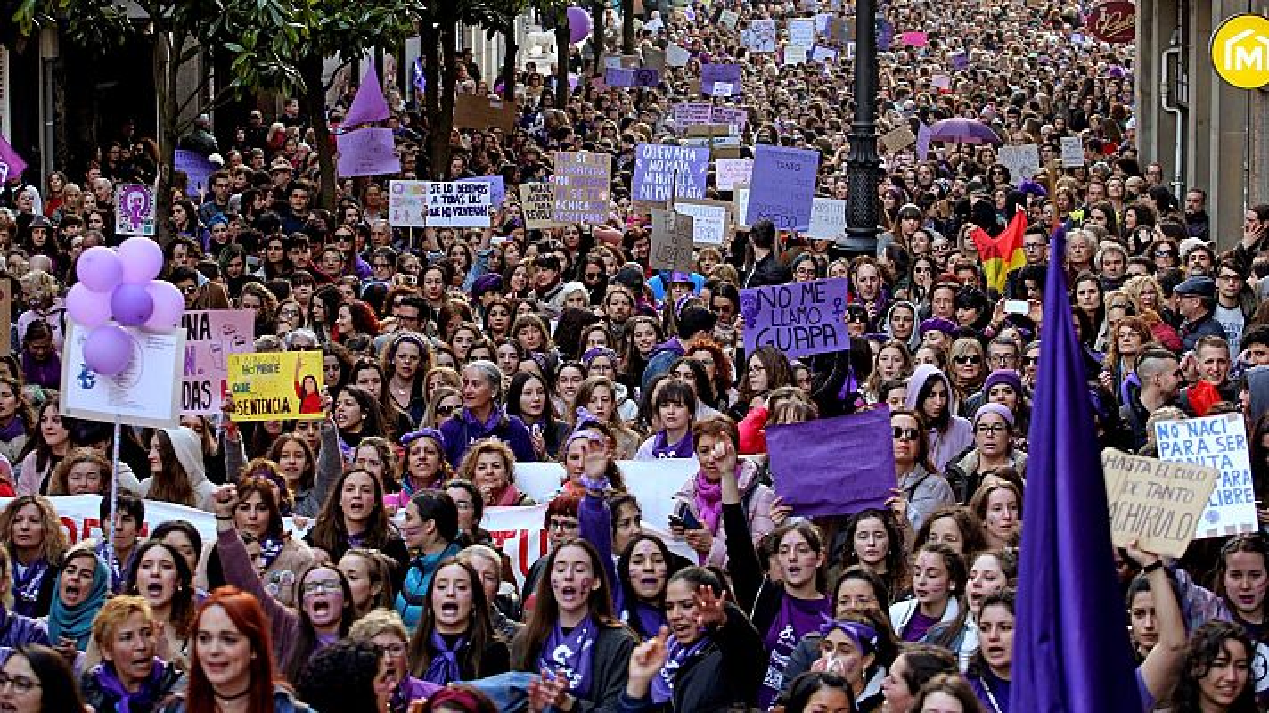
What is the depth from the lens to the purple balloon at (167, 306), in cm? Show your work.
Edge pixels: (165, 280), (165, 332)
Physical size parallel to the image plane ≈ 20.4 cm
Apparent size = 332 - 280 = 52 px
Focal length ≈ 2880 px
Distance from the camera = focal length · physical size / apparent size = 2880 · 20.4 / 52 = 1129.8 cm
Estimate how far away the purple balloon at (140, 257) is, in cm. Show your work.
Edge pixels: (140, 237), (140, 283)
Physical size parallel to the image plane ≈ 18.4 cm
Apparent size = 283 - 237 = 46 px
Distance from the camera = focal length · physical size / apparent size = 2880 · 18.4 / 46 = 1152.0 cm
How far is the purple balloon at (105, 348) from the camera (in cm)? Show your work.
Edge pixels: (109, 324), (109, 377)
Physical size parallel to the image plane ≈ 20.8 cm
Apparent size = 377 - 324 = 53 px
Distance from the camera = focal length · physical size / apparent size = 2880 · 20.8 / 53 = 1130.3 cm
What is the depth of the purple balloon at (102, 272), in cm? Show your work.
Edge pixels: (75, 270), (122, 270)
Physical size parallel to the image plane ≈ 18.5 cm
Apparent size = 122 - 75 = 47 px
Distance from the camera = focal length · physical size / apparent size = 2880 · 18.5 / 47 = 1133.6 cm
